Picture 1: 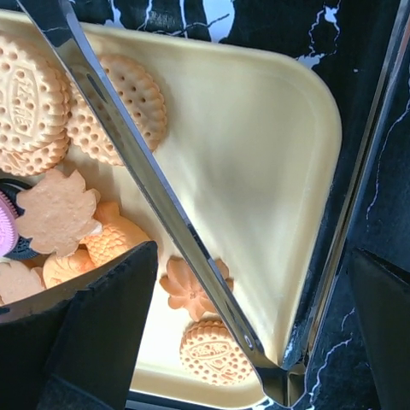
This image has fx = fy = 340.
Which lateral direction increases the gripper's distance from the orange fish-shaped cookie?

right

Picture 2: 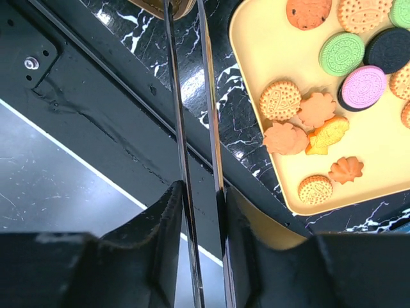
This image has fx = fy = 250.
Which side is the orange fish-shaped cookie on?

right

